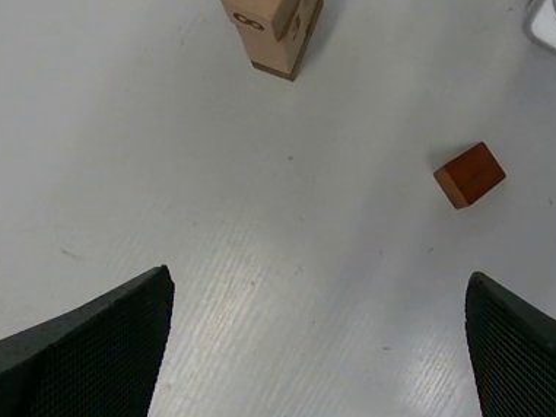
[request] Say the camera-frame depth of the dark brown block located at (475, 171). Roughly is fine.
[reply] ~14 in
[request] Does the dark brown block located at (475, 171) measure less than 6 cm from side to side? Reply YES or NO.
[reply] YES
